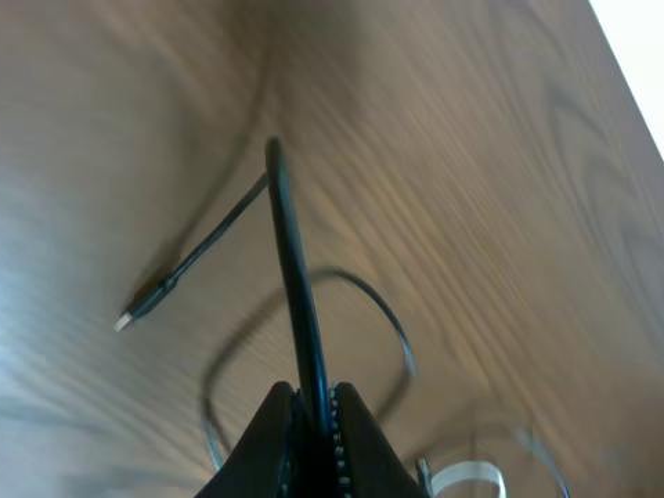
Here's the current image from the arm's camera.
dist the surface at (501, 223) to the surface at (614, 349):
259 mm
proximity winner the surface at (501, 223) vs the surface at (306, 157):
The surface at (306, 157)
the surface at (382, 28) depth (from camera):
324 mm
